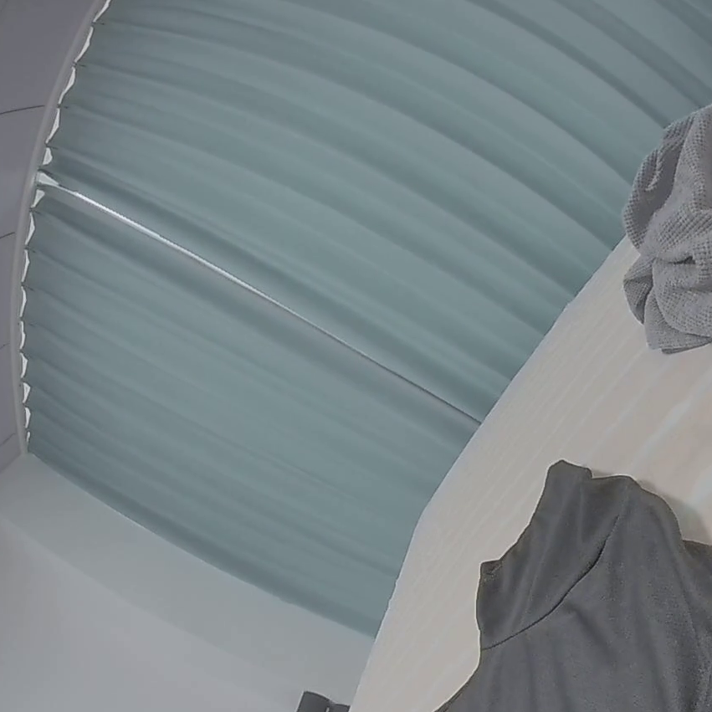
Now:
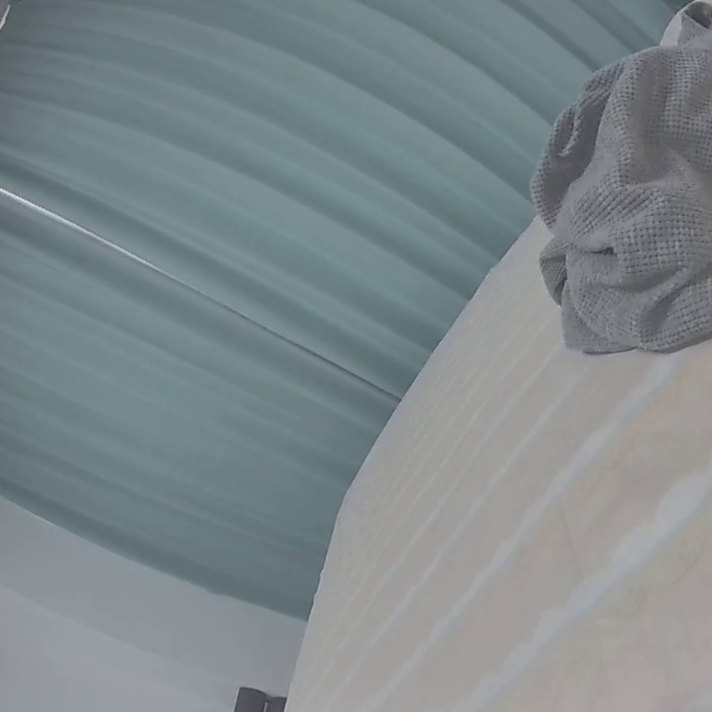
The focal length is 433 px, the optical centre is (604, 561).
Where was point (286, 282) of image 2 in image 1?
[376, 313]
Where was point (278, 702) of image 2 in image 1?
[340, 709]
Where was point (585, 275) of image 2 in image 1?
[668, 281]
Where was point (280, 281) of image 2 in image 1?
[370, 312]
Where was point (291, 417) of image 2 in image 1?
[375, 439]
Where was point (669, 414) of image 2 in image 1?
out of view
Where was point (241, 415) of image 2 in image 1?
[327, 434]
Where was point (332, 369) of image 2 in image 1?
[415, 395]
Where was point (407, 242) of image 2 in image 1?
[488, 279]
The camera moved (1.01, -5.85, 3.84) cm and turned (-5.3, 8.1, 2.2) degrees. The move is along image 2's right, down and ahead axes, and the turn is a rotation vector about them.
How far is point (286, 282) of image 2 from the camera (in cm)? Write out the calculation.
Same point in image 1: (376, 313)
Lens distortion: too large to triangulate
Estimated depth ≈ 104.1 cm
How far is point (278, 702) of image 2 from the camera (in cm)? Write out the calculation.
Same point in image 1: (340, 709)
Lens distortion: too large to triangulate
Estimated depth ≈ 184.6 cm
